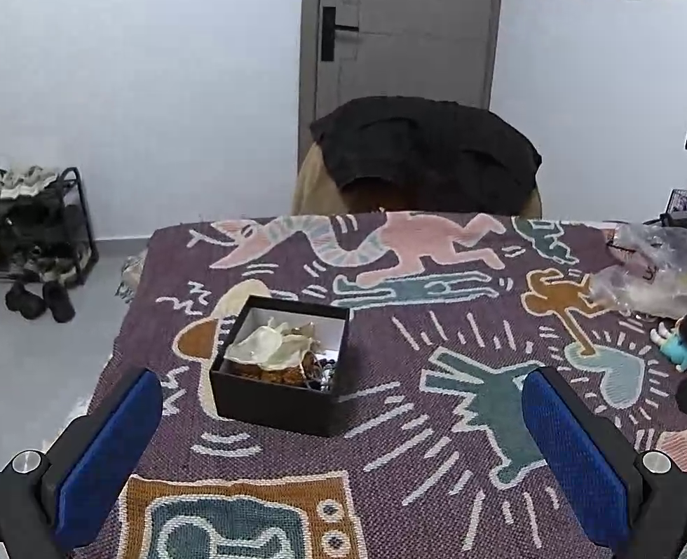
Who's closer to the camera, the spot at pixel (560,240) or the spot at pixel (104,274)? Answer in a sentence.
Of the spot at pixel (560,240) and the spot at pixel (104,274), the camera is closer to the spot at pixel (560,240).
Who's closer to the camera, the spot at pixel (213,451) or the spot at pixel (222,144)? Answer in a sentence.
Of the spot at pixel (213,451) and the spot at pixel (222,144), the camera is closer to the spot at pixel (213,451).
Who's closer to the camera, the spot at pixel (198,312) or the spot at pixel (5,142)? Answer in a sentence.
Of the spot at pixel (198,312) and the spot at pixel (5,142), the camera is closer to the spot at pixel (198,312).
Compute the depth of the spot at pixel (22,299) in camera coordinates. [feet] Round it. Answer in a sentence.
Looking through the camera, the spot at pixel (22,299) is about 5 feet away.
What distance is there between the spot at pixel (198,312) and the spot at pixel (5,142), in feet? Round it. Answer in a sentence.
The distance separating the spot at pixel (198,312) and the spot at pixel (5,142) is roughly 6 feet.
